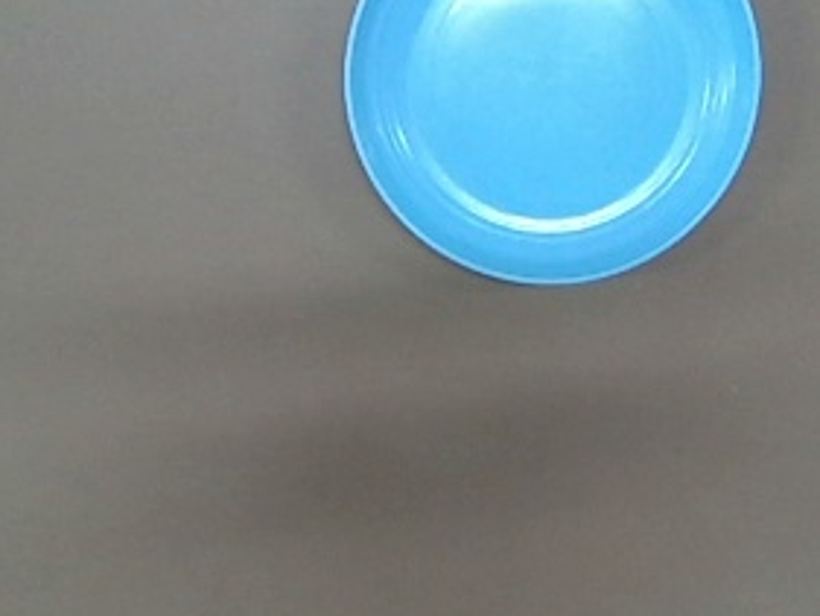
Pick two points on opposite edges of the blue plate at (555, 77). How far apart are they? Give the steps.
True size ~ 20.0 cm
Edge pixels: (342, 75), (763, 75)
Apparent size = 763 - 342 = 421 px
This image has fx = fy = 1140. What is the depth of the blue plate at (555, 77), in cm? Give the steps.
Depth = focal length * true size / apparent size = 1140 * 20.0 / 421 = 54.2 cm
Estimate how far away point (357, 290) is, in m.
0.58
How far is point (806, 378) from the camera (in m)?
0.59
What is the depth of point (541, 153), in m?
0.56
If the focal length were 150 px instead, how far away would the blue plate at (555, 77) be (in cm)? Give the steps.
Depth = focal length * true size / apparent size = 150 * 20.0 / 421 = 7.1 cm
